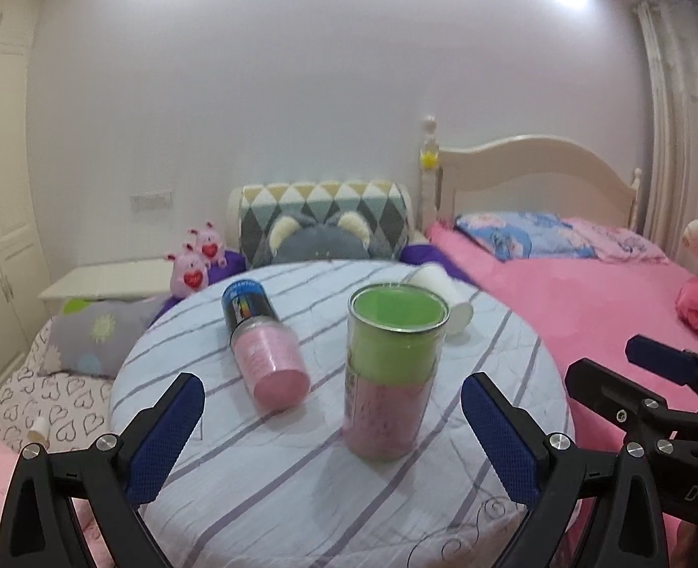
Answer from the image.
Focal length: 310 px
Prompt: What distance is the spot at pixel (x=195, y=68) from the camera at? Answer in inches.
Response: 40.2in

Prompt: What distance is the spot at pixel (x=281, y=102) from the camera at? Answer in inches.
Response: 45.4in

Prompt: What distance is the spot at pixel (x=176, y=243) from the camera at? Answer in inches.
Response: 53.3in

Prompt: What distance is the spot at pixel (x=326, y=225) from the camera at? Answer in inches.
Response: 43.8in

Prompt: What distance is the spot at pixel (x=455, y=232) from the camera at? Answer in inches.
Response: 52.9in

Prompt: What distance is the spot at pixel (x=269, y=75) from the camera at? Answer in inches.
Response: 43.0in

